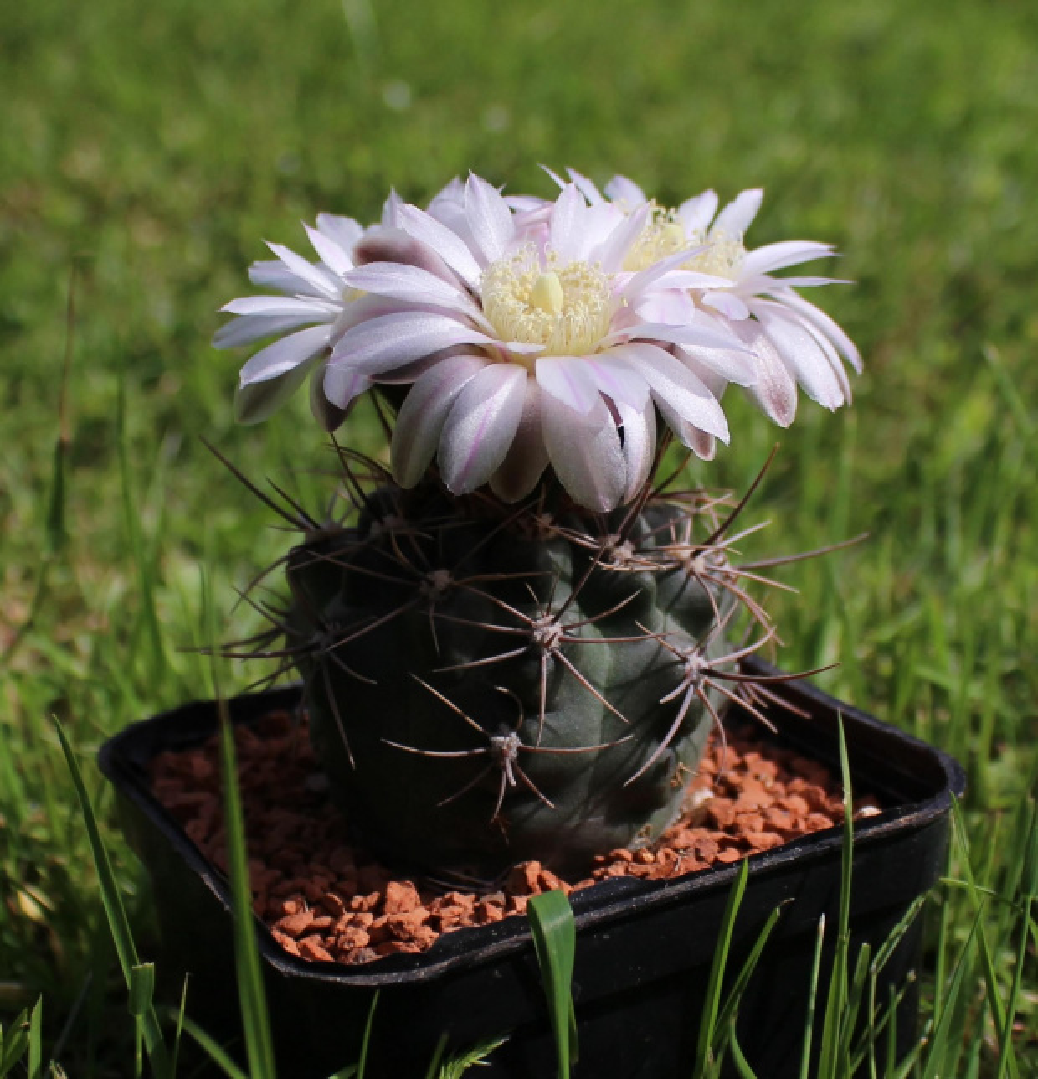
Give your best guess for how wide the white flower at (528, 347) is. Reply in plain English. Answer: 37 millimeters
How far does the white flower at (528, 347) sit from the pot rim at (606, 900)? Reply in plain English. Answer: Around 55 millimeters.
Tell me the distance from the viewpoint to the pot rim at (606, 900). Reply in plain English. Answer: Maybe 220 millimeters.
